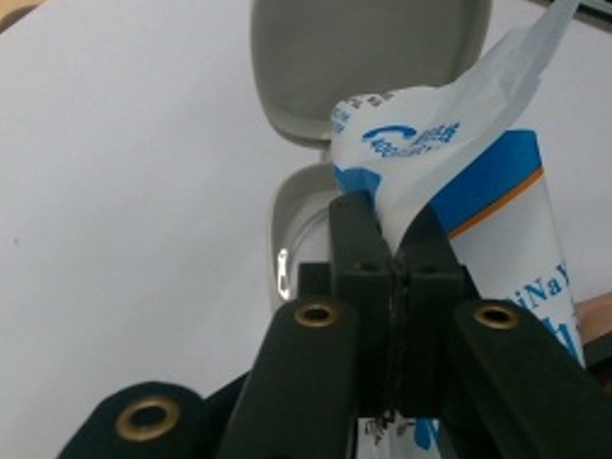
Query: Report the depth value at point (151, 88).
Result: From where the picture was taken, point (151, 88) is about 36.0 cm away.
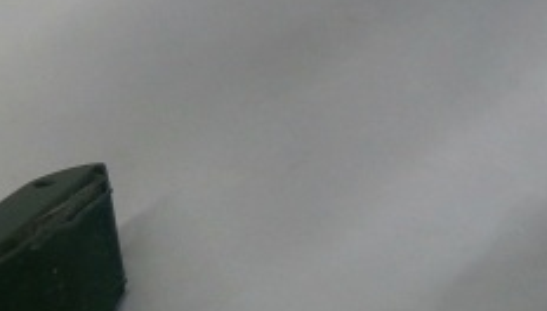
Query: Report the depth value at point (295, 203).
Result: From where the picture was taken, point (295, 203) is about 10.3 cm away.
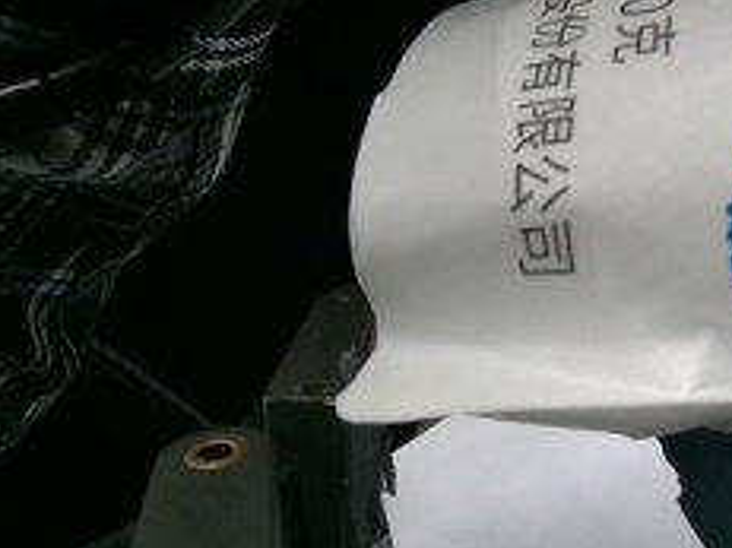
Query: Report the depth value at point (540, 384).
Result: From where the picture was taken, point (540, 384) is about 6.7 cm away.
